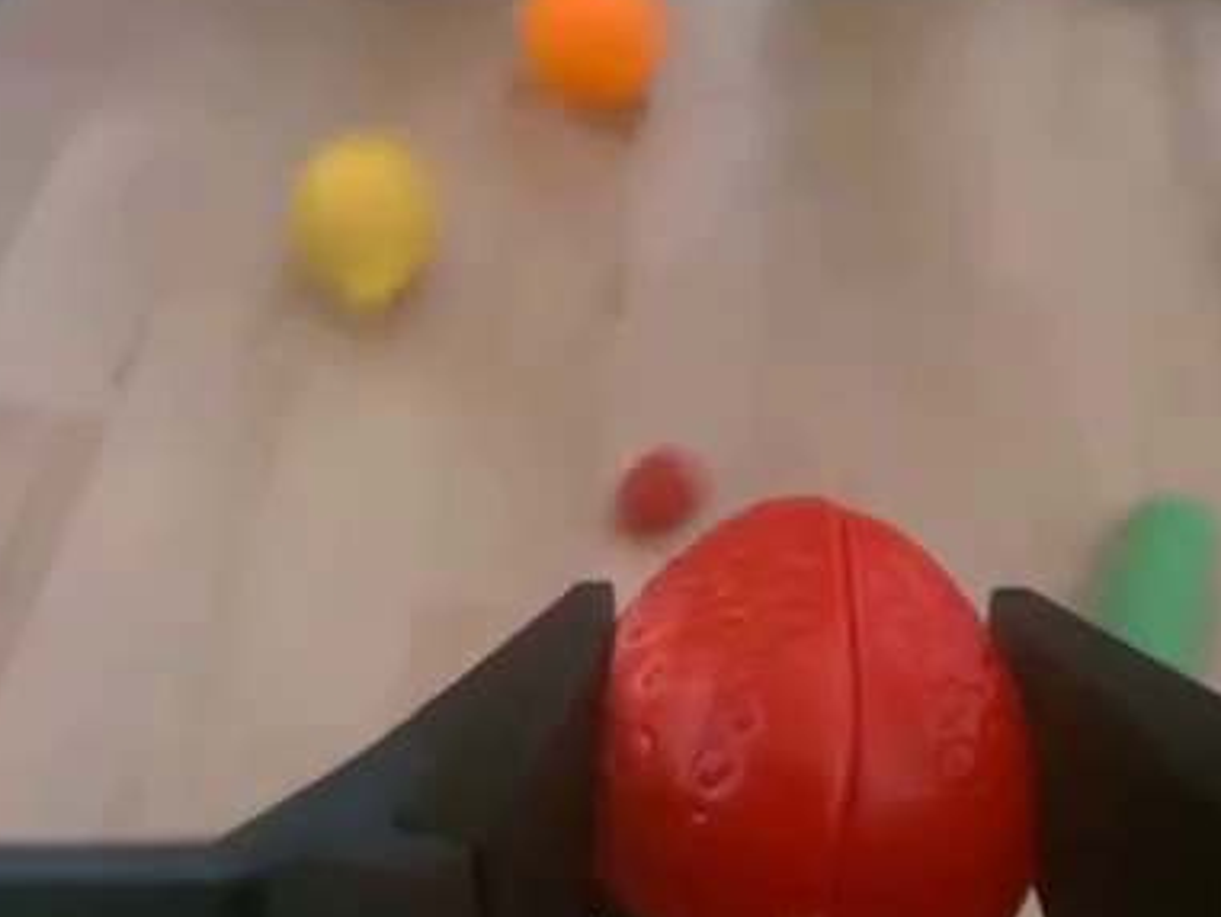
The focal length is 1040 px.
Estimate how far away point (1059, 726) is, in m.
0.088
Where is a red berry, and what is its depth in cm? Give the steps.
Location: (664, 479)
Edges: (616, 493), (700, 493)
Apparent size = 700 - 616 = 84 px
Physical size ≈ 2.5 cm
Depth = focal length · physical size / apparent size = 1040 · 2.5 / 84 = 31.0 cm
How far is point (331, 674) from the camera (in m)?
0.280
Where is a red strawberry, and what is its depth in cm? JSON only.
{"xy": [815, 803], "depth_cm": 7.9}
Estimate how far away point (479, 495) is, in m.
0.314
